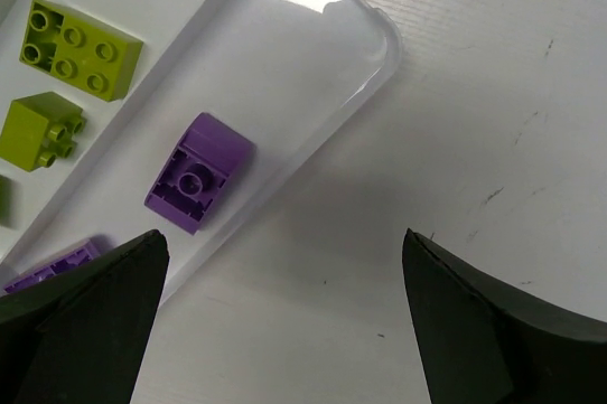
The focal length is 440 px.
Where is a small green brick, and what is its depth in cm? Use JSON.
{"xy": [72, 46], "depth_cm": 20.4}
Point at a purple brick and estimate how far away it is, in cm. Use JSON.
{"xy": [211, 152], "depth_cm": 22.2}
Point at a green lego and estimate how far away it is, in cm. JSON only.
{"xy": [41, 123], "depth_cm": 21.0}
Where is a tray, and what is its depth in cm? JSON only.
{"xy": [261, 40], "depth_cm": 22.0}
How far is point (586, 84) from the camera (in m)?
0.218
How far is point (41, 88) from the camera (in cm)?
23.6
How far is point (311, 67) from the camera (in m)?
0.223
